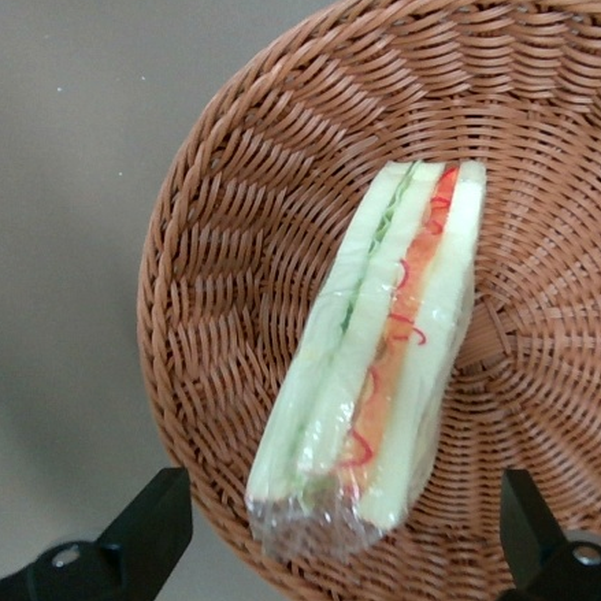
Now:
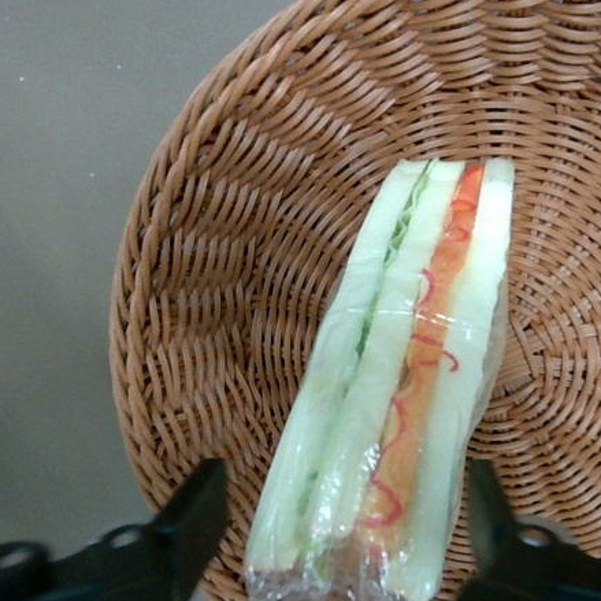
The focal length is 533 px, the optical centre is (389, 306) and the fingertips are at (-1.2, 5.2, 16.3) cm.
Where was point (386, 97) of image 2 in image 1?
[376, 105]
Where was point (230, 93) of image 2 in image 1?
[238, 106]
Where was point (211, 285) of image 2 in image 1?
[224, 272]
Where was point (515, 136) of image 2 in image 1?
[490, 139]
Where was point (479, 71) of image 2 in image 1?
[458, 82]
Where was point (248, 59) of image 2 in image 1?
[253, 77]
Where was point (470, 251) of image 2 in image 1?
[440, 243]
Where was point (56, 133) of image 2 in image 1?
[89, 137]
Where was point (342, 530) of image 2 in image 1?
[321, 467]
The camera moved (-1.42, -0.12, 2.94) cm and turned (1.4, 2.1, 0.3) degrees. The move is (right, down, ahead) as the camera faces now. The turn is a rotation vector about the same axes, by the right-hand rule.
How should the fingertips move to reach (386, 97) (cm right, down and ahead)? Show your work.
Match in image 1: (376, 105)
Lens distortion: small
Without the rotation = (376, 105) rotated by (-1.4, -2.1, -0.3) degrees = (356, 120)
Shift in x = 356 - 386 = -30 px
Pixels from centre = 356 - 389 = -33 px
Depth = (focal length * move right - pixels from centre * move ahead) / shift = (533 * (-1.42) - (-33) * 2.94) / (-30) = (-756.86 - (-97.02)) / (-30) = -659.84 / (-30) = 22.0 cm
Right of the camera = (x - centre x) * depth / focal length = (386 - 389) * 22.0 / 533 = -0.1 cm
Down from the camera = (y - centre y) * depth / focal length = (97 - 306) * 22.0 / 533 = -8.6 cm
Offset = (right, down, depth) - fingertips = (-0.1, -8.6, 22.0) - (-1.2, 5.2, 16.3) = (1.1, -13.8, 5.7) cm
Between the fingers? no
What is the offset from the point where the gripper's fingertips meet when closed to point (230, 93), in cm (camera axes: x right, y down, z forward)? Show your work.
Match in image 1: (238, 106)
Lens distortion: small
Without the rotation = (238, 106) rotated by (-1.4, -2.1, -0.3) degrees = (217, 119)
Shift in y = 119 - 93 = 26 px
Pixels from centre = 119 - 306 = -187 px
Depth = (focal length * move down - pixels from centre * move ahead) / shift = (533 * (-0.12) - (-187) * 2.94) / 26 = (-63.96 - (-549.78)) / 26 = 485.82 / 26 = 18.7 cm
Right of the camera = (x - centre x) * depth / focal length = (230 - 389) * 18.7 / 533 = -5.6 cm
Down from the camera = (y - centre y) * depth / focal length = (93 - 306) * 18.7 / 533 = -7.5 cm
Offset = (right, down, depth) - fingertips = (-5.6, -7.5, 18.7) - (-1.2, 5.2, 16.3) = (-4.4, -12.7, 2.4) cm
Between the fingers? no
